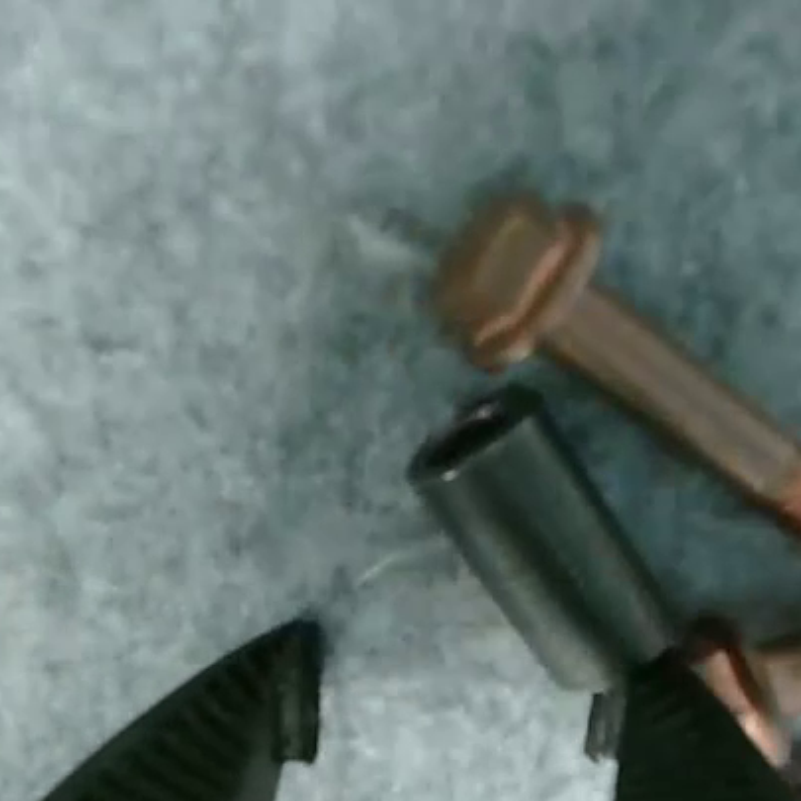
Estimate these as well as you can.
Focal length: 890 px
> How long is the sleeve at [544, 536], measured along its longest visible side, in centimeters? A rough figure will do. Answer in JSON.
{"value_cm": 4}
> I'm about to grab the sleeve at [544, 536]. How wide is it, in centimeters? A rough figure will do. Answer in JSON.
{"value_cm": 2}
